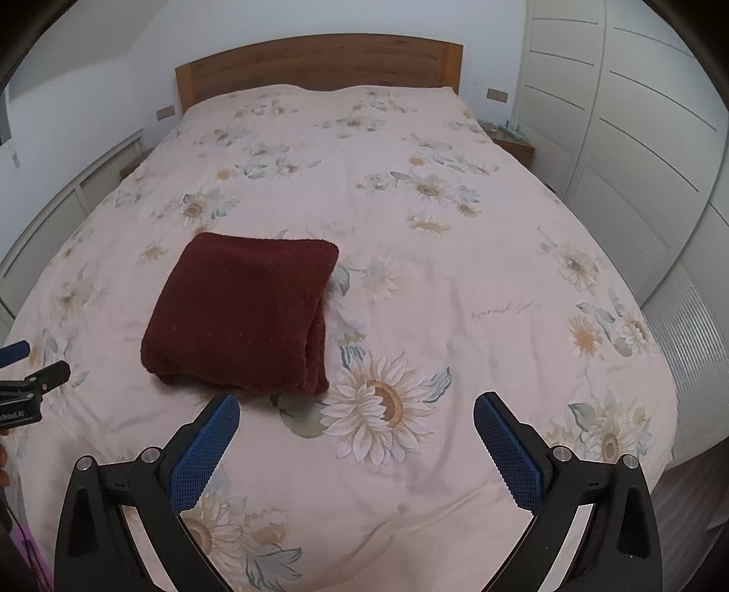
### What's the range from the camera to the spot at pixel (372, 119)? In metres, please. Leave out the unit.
0.985

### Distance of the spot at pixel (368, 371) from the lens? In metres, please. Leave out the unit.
0.337

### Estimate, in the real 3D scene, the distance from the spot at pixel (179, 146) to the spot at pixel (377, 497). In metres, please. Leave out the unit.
1.403

